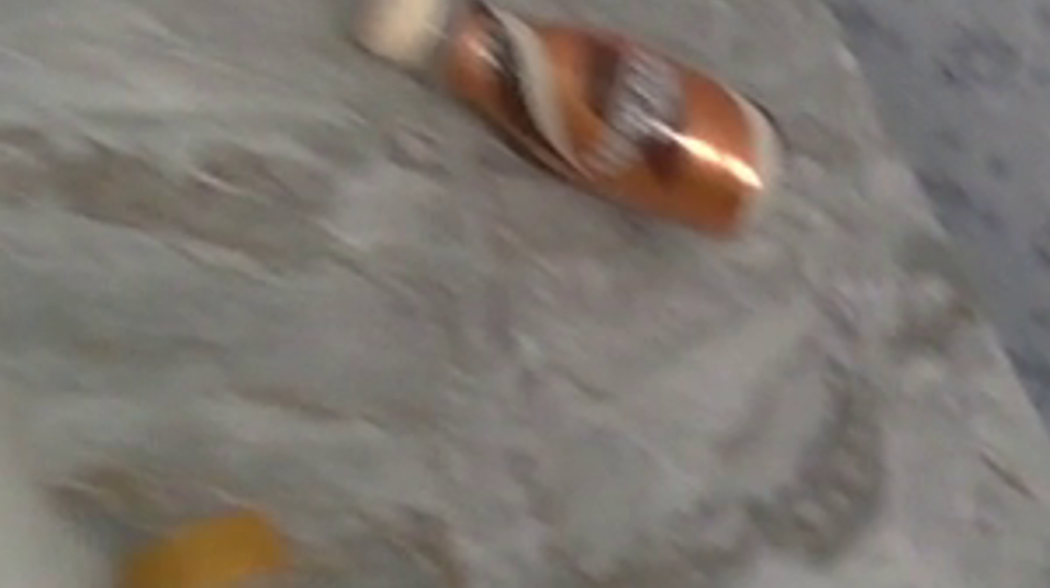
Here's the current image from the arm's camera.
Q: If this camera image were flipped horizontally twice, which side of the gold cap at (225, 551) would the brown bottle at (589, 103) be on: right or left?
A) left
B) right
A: B
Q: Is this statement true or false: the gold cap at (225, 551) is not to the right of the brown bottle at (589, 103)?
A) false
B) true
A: B
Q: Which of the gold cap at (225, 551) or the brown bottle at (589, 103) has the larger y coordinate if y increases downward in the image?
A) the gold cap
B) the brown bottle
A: A
